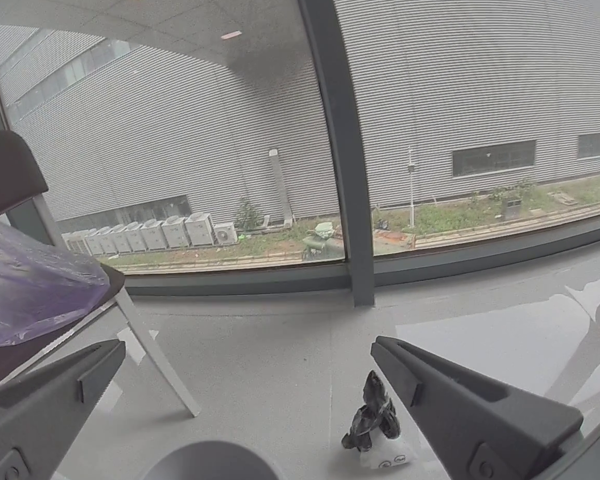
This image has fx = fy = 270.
- Give the depth of the spot at (14,193) relative to the camera.
- roughly 40.0 cm
- how far between the spot at (398,1) and the spot at (140,145)
- roughly 88.0 cm
- distance camera the spot at (307,387)
- roughly 61.5 cm
- between the spot at (140,145) and the spot at (248,84) which is further from camera
- the spot at (140,145)
- What's the z-distance of the spot at (273,436) from the camera?
- roughly 52.0 cm
